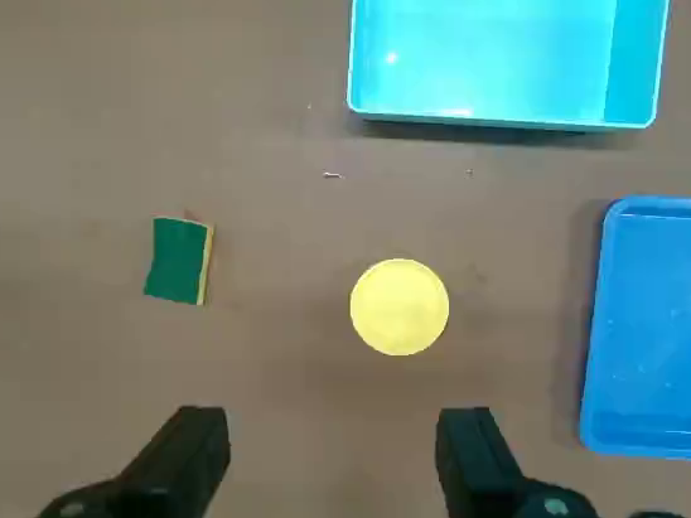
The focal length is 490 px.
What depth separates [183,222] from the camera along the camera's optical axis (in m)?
0.626

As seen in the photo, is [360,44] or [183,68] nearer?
[360,44]

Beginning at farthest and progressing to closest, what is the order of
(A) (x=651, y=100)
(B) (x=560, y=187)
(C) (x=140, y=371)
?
(C) (x=140, y=371) > (B) (x=560, y=187) > (A) (x=651, y=100)

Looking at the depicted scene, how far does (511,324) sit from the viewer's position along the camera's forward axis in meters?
0.624

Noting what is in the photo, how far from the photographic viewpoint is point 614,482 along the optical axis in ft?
2.094

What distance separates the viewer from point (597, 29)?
1.889 feet

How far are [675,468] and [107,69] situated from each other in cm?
90.7

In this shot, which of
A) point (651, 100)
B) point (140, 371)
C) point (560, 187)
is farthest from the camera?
point (140, 371)

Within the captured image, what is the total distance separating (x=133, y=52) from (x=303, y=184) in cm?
26.7

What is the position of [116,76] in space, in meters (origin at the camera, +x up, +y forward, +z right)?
(0.229, 0.624, -0.286)

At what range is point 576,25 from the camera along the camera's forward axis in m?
0.577

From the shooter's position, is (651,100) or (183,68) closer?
(651,100)

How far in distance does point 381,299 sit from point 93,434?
17.37 inches

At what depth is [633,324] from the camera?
61.2 cm

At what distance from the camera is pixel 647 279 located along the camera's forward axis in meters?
0.604

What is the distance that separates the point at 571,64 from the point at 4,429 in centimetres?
89.2

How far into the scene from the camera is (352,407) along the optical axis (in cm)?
65.1

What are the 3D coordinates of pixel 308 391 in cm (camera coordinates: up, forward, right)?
(-17.7, 65.3, -4.9)

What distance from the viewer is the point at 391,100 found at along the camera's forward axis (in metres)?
0.603

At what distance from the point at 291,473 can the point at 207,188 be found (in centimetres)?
40.0

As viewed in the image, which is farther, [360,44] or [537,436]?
[537,436]

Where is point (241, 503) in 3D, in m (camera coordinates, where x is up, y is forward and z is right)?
(-0.341, 0.677, -0.144)

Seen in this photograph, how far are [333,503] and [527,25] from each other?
671 mm
